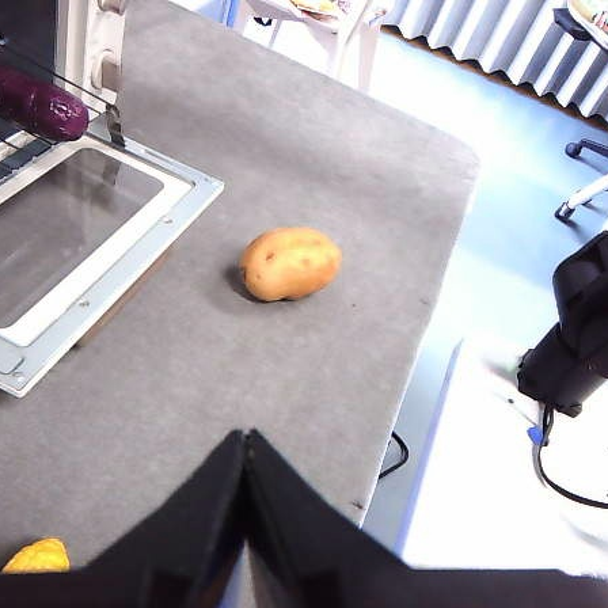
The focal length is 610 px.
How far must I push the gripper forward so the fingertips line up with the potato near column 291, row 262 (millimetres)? 401 millimetres
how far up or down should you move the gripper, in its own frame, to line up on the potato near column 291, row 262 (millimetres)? 60 millimetres down
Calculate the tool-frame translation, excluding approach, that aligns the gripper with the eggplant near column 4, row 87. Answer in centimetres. 18.1 centimetres to the left, then 7.6 centimetres up
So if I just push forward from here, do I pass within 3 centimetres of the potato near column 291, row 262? no
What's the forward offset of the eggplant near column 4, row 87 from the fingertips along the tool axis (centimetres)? 39.5 centimetres
